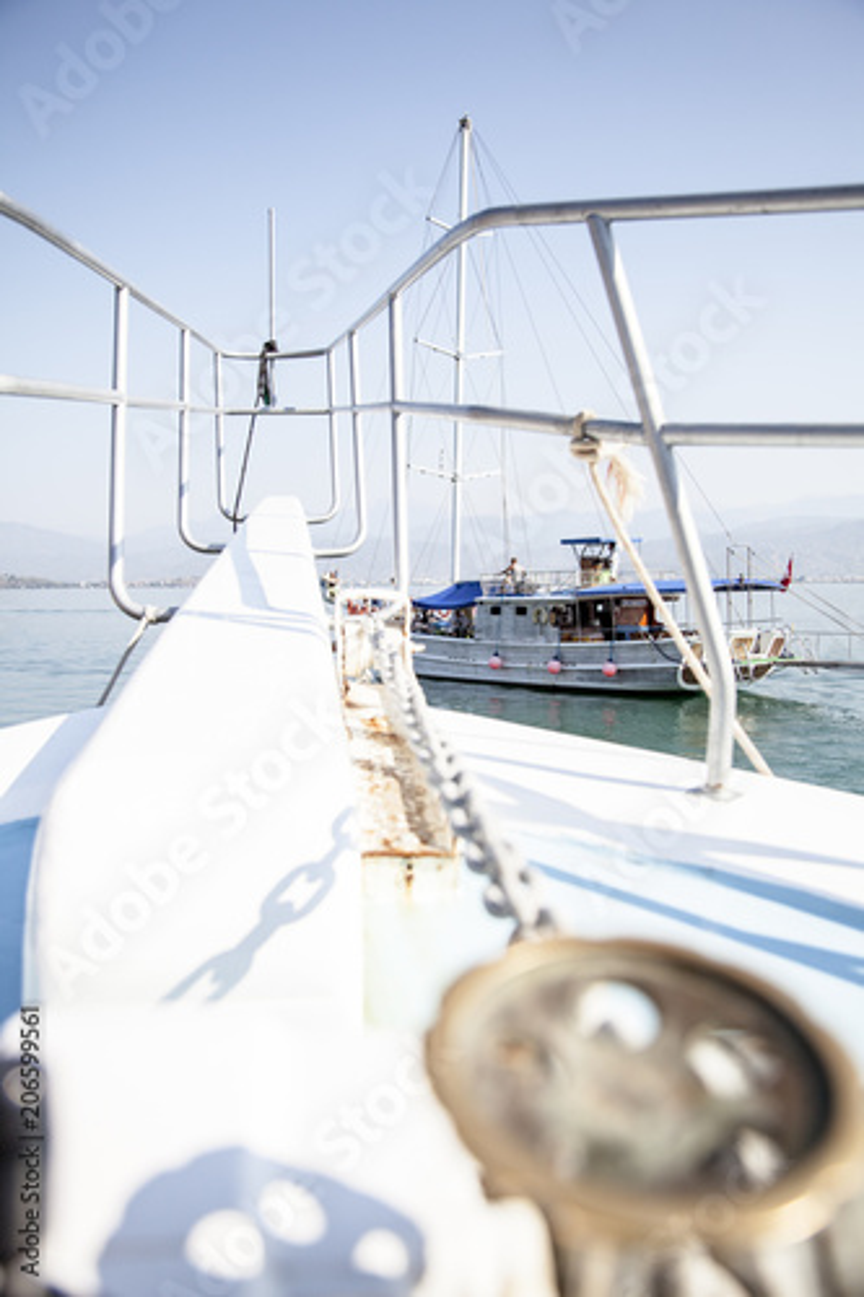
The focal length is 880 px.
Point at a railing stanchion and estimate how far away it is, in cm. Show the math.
Location: (675, 507)
Edge pixels: (598, 216), (727, 782)
Size in pixels = √((727 − 598)² + (782 − 216)²) = 581 px
Physical size ≈ 86.0 cm
Distance = focal length × physical size / size in pixels = 880 × 86.0 / 581 = 130.3 cm
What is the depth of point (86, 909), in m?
0.764
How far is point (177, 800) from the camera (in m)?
0.855
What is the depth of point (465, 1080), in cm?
45.5
